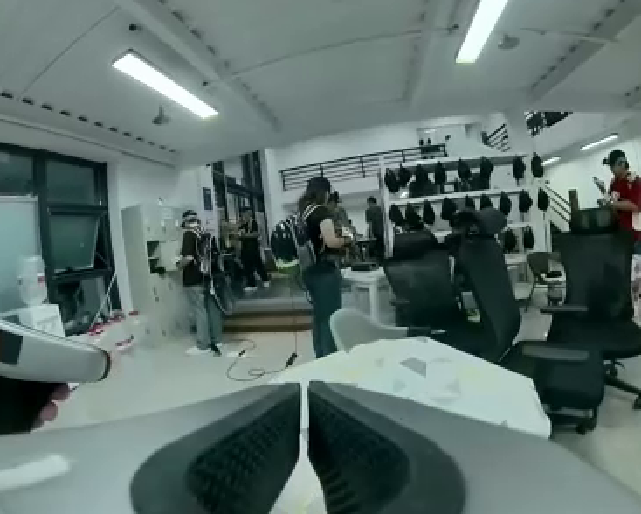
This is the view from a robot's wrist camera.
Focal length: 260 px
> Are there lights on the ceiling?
Yes, there are long, bright lights on the ceiling.
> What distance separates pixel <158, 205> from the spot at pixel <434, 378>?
11.8 feet
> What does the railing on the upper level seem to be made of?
It seems to be made of metal.
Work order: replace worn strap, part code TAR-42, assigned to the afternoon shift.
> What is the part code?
TAR-42
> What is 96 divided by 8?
12
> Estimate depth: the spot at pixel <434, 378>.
2.1 feet
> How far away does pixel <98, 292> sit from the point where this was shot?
9.9 feet
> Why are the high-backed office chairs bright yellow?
They're black, not yellow.
